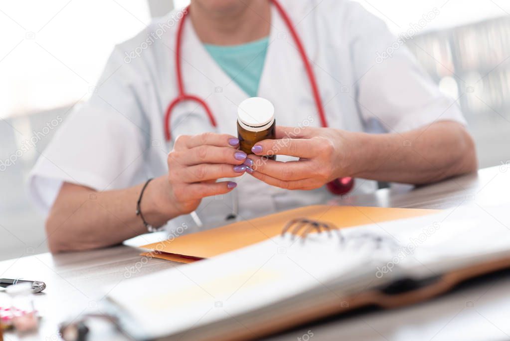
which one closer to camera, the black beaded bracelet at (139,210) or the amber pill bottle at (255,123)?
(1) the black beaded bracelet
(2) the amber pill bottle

(2)

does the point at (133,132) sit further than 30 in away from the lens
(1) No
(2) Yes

(2)

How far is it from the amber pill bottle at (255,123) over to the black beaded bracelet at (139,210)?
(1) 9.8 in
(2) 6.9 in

(1)

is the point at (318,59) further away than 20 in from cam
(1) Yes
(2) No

(1)

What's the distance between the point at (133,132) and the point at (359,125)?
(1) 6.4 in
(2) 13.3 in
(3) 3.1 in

(2)

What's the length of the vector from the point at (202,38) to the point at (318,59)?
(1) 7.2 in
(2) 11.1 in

(1)

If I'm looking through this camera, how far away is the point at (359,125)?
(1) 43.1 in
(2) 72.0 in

(1)

